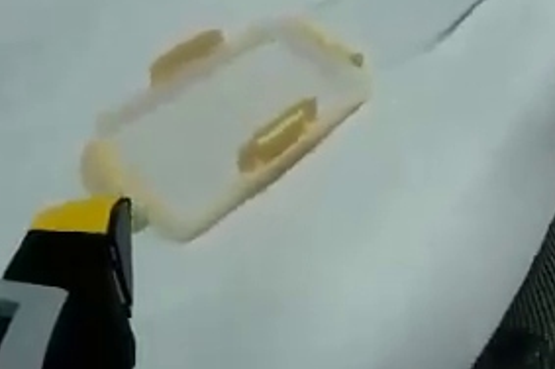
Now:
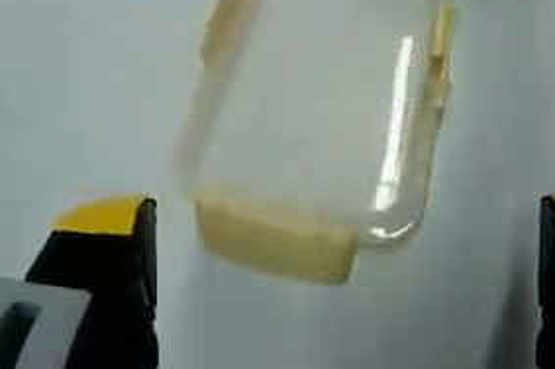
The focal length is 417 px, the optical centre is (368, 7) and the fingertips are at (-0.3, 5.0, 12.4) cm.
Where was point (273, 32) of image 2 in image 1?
[205, 87]
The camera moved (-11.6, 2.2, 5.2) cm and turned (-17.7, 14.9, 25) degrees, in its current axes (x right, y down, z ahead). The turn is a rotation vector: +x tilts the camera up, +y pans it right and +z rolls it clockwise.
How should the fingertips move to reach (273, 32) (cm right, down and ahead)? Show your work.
Same point in image 1: (205, 87)
Lens distortion: significant, but it mostly cancels in the depth
Without the rotation = (205, 87) rotated by (17.7, -14.9, -25) degrees = (104, 55)
Parallax in x = 104 - 273 = -169 px
Pixels from centre = 104 - 368 = -264 px
Depth = (focal length * move right - pixels from centre * move ahead) / parallax = (417 * (-11.6) - (-264) * 5.2) / (-169) = (-4837.2 - (-1372.8)) / (-169) = -3464.4 / (-169) = 20.5 cm
Right of the camera = (x - centre x) * depth / focal length = (273 - 368) * 20.5 / 417 = -4.7 cm
Down from the camera = (y - centre y) * depth / focal length = (32 - 7) * 20.5 / 417 = 1.2 cm
From the fingertips = (right, down, depth) - fingertips = (-4.7, 1.2, 20.5) - (-0.3, 5.0, 12.4) = (-4.4, -3.8, 8.1) cm
Would closing now pinch that exact spot? no
